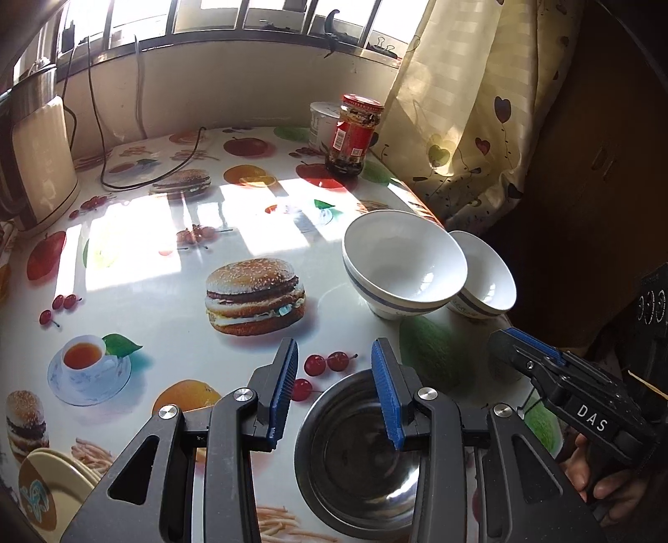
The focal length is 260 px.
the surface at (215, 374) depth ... 6.9 inches.
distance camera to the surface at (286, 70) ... 15.7 inches.
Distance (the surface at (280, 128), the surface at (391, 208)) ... 12.6 inches.
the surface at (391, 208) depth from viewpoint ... 14.9 inches.
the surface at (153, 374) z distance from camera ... 6.2 inches.
